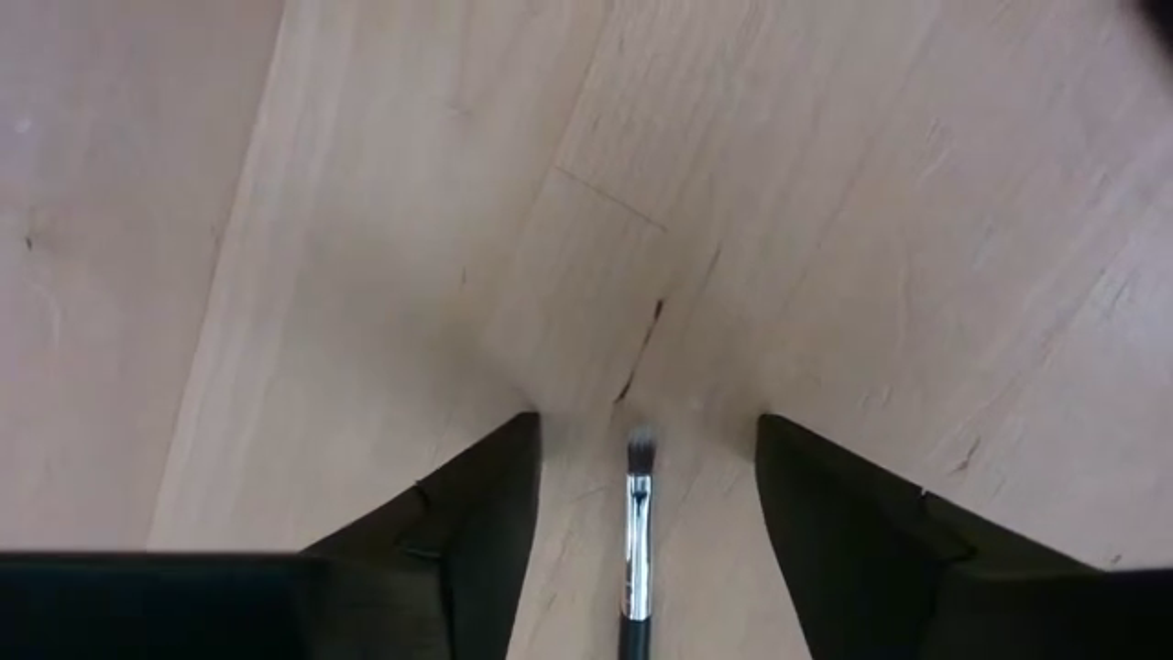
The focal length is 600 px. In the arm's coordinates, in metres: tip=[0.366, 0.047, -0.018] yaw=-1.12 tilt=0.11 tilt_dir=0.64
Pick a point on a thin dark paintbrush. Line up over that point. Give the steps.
Thin dark paintbrush: pixel (638, 532)
Going straight down, the gripper lands at: (646, 439)
Error right in the picture ≈ -0.002 m
Error up in the picture ≈ -0.015 m
Picture right, in the arm's axes = (cos(yaw), sin(yaw)) = (cos(-1.12), sin(-1.12)) = (0.436, -0.900)
Picture up, in the arm's axes = (-sin(yaw), cos(yaw)) = (0.900, 0.436)
Move = error right × picture right + error up × picture up = -0.002 × (0.436, -0.900) + (-0.015) × (0.900, 0.436) = (-0.014, -0.005) m
Target = tip + move = (0.366, 0.047) + (-0.014, -0.005) = (0.352, 0.042) m
Length of the move = √((-0.014)² + (-0.005)²) = 0.015 m
Already lined up (within 0.02 m)? 0.015 < 0.02, so yes
